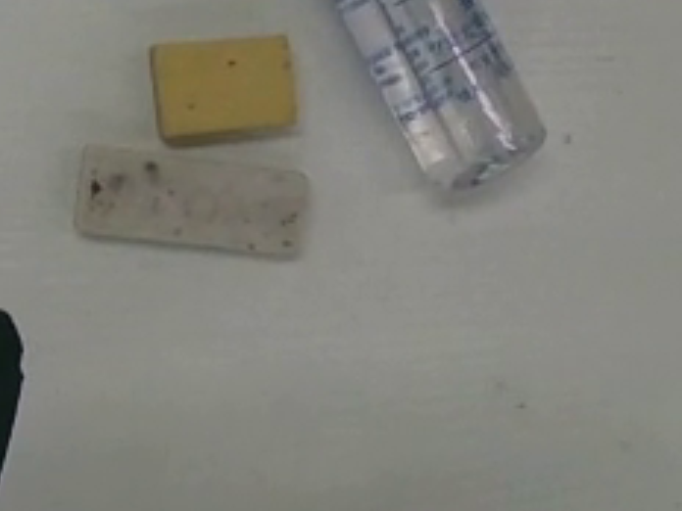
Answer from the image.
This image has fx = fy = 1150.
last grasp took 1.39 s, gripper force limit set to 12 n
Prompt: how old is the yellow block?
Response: can't tell from a photo

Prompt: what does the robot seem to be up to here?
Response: it may be about to pick up one of the small items on the white surface, but nothing is being gripped in view.

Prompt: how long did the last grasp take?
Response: the last grasp took 1.39 s.

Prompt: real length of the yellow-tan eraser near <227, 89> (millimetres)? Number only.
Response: 34

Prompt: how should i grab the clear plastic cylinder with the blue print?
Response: grip it gently around its sides, since it's smooth and could slip or roll.

